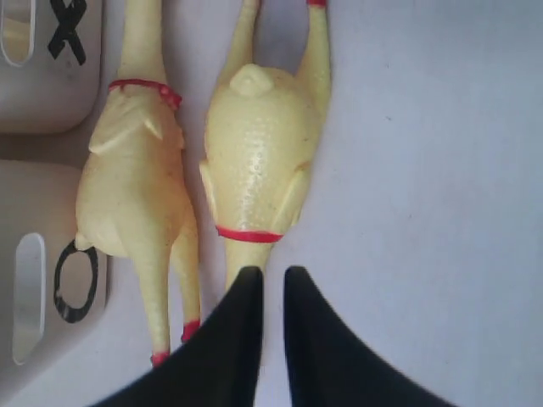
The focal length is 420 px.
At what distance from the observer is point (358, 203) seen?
0.334 m

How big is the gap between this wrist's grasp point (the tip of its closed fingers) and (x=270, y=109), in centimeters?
16.7

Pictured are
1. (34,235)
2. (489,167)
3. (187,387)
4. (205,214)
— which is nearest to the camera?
(187,387)

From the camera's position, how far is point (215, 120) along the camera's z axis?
0.285 meters

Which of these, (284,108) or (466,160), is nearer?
(284,108)

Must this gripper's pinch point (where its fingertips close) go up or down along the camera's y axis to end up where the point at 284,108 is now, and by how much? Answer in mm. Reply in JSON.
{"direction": "up", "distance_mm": 81}

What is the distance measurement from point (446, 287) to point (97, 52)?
341mm

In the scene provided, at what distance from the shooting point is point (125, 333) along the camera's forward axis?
372 mm

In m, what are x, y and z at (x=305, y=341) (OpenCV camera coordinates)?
(0.007, 0.032, 0.086)

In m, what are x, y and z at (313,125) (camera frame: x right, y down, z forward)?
(0.029, -0.040, 0.284)

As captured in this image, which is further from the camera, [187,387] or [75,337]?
[75,337]

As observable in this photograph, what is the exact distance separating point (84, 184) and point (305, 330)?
0.817 feet

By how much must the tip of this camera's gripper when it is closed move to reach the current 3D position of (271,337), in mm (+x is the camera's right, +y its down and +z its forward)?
(0, 96, 231)

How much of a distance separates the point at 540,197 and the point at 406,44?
0.151 m

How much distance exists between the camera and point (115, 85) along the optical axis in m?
0.304

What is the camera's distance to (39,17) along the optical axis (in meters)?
0.280

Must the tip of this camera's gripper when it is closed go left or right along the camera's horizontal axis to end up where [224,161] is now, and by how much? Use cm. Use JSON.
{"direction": "left", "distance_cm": 3.3}

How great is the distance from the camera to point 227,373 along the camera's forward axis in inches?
2.67

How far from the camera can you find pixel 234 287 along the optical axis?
10.2cm

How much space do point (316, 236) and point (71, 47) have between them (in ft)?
0.784

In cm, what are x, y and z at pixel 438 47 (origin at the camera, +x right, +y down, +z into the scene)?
(12.8, -10.4, 32.0)

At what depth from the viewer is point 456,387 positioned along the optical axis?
0.327 m

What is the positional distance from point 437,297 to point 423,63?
18.1cm

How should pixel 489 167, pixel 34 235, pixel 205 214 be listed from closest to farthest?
pixel 34 235 < pixel 489 167 < pixel 205 214

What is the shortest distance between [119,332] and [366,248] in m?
0.228

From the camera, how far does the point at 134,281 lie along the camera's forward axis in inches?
14.52

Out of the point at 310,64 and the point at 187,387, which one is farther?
the point at 310,64
